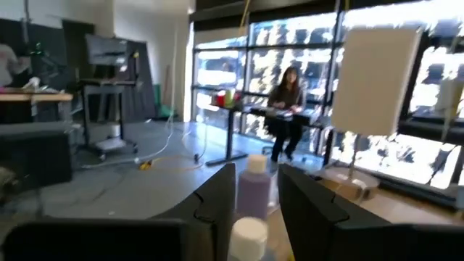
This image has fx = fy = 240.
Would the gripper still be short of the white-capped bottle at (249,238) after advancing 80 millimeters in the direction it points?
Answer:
No
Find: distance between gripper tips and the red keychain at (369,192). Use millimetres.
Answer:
The camera can't see the red keychain from here.
